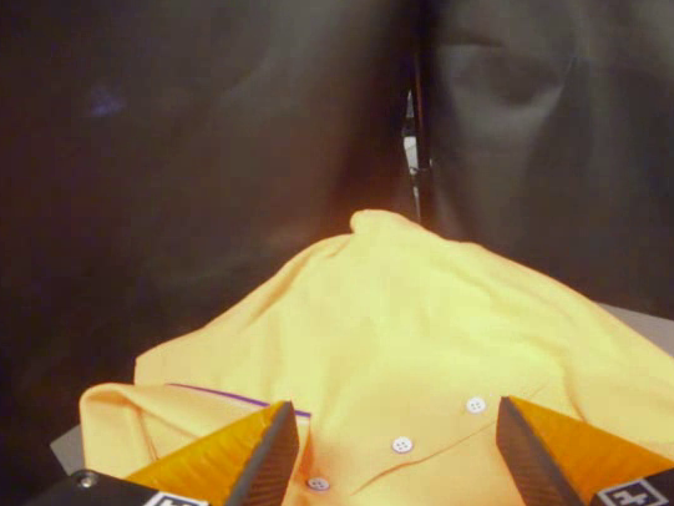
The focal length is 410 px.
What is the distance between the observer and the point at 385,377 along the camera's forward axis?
18.3 cm

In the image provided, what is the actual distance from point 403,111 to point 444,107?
0.057 meters

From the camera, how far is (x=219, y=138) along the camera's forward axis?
29.8 cm

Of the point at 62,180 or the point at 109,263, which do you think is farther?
the point at 109,263

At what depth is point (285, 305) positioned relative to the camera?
24.0 centimetres

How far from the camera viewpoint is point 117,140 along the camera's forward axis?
0.258 m

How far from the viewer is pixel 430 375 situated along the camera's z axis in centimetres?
17.8

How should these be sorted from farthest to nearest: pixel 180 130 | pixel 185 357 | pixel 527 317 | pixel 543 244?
pixel 543 244 → pixel 180 130 → pixel 185 357 → pixel 527 317

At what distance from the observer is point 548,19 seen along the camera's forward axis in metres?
0.324

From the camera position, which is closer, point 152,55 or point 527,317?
point 527,317

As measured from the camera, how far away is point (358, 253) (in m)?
0.258

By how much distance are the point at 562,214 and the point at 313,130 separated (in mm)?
332

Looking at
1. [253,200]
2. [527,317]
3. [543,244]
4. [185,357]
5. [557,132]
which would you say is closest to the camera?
[527,317]

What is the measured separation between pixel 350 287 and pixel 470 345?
0.081 meters

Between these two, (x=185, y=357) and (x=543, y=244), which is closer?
(x=185, y=357)

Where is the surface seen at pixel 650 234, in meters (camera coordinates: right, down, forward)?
(0.372, -0.023, 0.384)

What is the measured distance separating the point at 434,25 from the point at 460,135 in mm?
154

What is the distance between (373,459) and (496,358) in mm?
78

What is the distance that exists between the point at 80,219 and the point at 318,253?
188 millimetres

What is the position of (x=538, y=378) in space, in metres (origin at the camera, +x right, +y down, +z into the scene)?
(0.089, 0.067, 0.161)

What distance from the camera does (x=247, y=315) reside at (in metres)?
0.240

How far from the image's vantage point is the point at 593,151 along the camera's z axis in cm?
39.0

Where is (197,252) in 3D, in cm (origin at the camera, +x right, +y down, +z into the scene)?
(-12.0, 0.0, 33.5)
